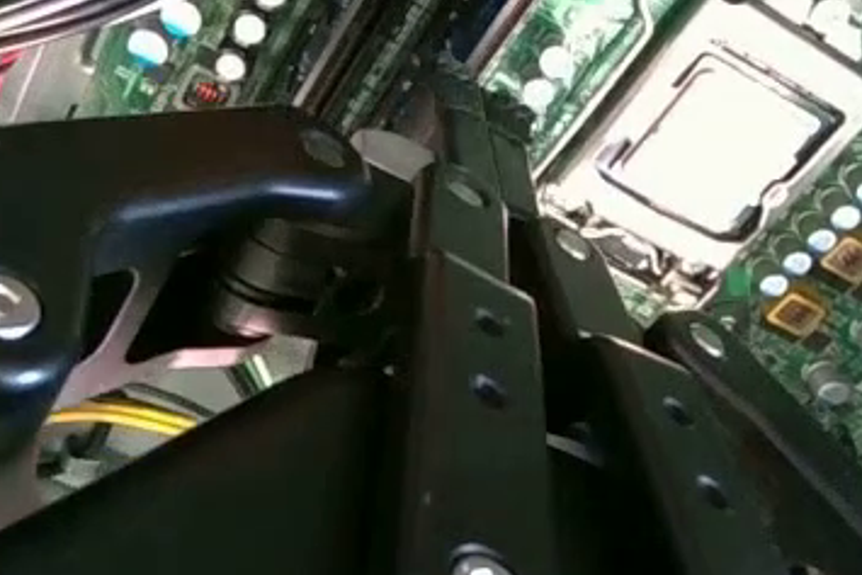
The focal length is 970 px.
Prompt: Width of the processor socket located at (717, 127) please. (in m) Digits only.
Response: 0.055

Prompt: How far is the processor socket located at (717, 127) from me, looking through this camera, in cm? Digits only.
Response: 19.5

